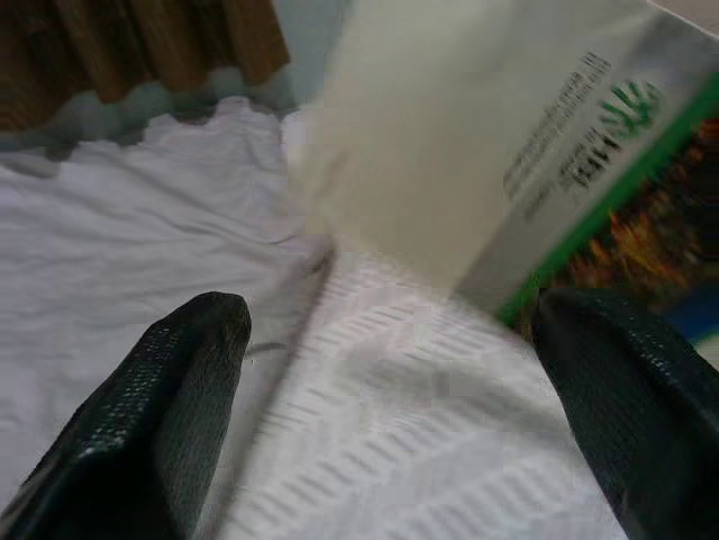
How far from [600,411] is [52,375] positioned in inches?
21.60

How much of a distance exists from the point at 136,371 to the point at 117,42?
924 mm

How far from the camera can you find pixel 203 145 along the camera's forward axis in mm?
815

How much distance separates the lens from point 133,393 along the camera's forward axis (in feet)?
0.203

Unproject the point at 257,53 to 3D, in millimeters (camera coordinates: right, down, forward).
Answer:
(-188, -389, 809)

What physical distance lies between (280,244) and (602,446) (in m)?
0.538

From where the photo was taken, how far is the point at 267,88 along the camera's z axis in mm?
928

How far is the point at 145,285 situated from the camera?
1.864ft

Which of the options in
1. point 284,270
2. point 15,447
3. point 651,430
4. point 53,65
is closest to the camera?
point 651,430

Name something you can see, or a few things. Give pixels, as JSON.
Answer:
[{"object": "booklet", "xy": [482, 147]}]

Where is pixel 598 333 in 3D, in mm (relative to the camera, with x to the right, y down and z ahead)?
(40, 11, 76)

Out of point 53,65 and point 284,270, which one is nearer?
point 284,270

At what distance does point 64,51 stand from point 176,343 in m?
0.944

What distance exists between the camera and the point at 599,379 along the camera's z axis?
0.251 ft

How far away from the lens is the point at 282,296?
510mm

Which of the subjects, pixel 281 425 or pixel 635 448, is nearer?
pixel 635 448

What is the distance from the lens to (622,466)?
0.232ft

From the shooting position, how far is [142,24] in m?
0.749
